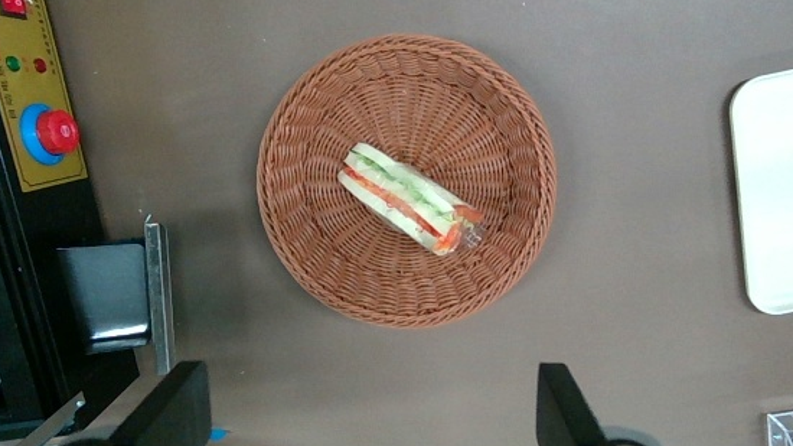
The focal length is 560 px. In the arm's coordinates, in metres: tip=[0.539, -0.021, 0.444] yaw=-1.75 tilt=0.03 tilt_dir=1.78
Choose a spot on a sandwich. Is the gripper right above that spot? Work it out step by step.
Sandwich: at (408, 201)
Spot straight below the gripper: (414, 180)
Error right in the picture ≈ -0.006 m
Error up in the picture ≈ -0.017 m
Picture right, in the arm's axes = (cos(yaw), sin(yaw)) = (cos(-1.75), sin(-1.75)) = (-0.178, -0.984)
Picture up, in the arm's axes = (-sin(yaw), cos(yaw)) = (0.984, -0.178)
Move = error right * picture right + error up * picture up = -0.006 * (-0.178, -0.984) + (-0.017) * (0.984, -0.178) = (-0.016, 0.009) m
Target = tip + move = (0.539, -0.021) + (-0.016, 0.009) = (0.523, -0.012) m
Length of the move = sqrt((-0.016)^2 + 0.009^2) = 0.018 m
Lined up (within 0.02 m)? 0.018 < 0.02, so yes
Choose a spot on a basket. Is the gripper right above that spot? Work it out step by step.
Basket: at (302, 230)
Spot straight below the gripper: (414, 180)
Error right in the picture ≈ -0.120 m
Error up in the picture ≈ -0.060 m
Picture right, in the arm's axes = (cos(yaw), sin(yaw)) = (cos(-1.75), sin(-1.75)) = (-0.178, -0.984)
Picture up, in the arm's axes = (-sin(yaw), cos(yaw)) = (0.984, -0.178)
Move = error right * picture right + error up * picture up = -0.120 * (-0.178, -0.984) + (-0.060) * (0.984, -0.178) = (-0.038, 0.129) m
Target = tip + move = (0.539, -0.021) + (-0.038, 0.129) = (0.501, 0.108) m
Length of the move = sqrt((-0.038)^2 + 0.129^2) = 0.134 m
Lined up (within 0.02 m)? 0.134 >= 0.02, so no
